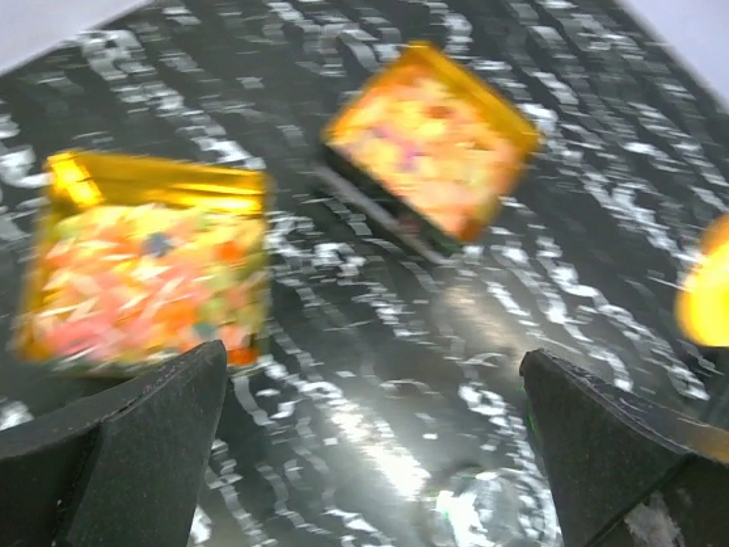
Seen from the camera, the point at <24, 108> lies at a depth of 473 mm.
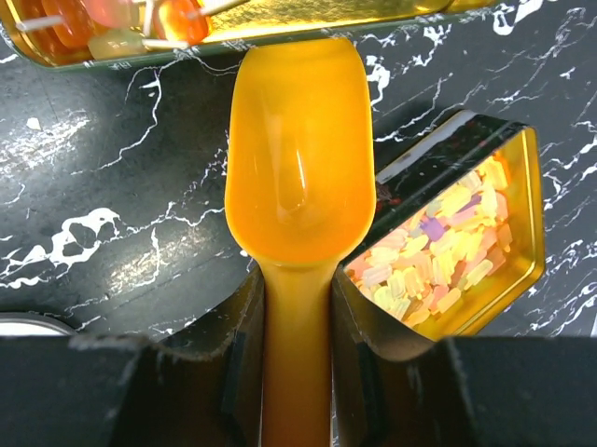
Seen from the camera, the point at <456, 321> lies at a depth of 345 mm.
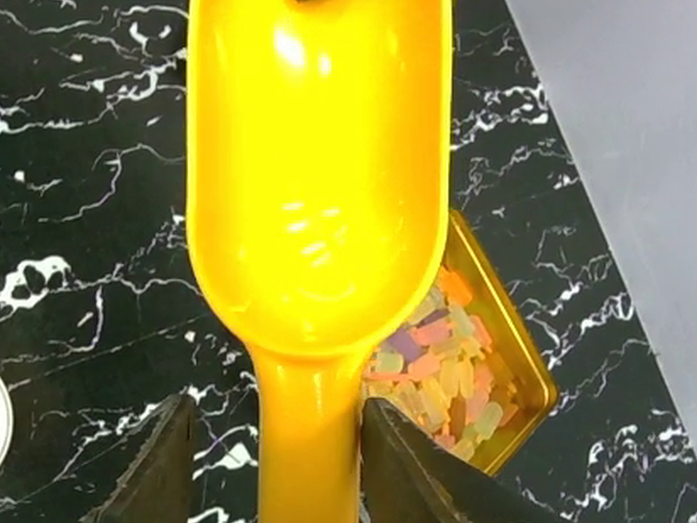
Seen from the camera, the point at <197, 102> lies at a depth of 151 mm.
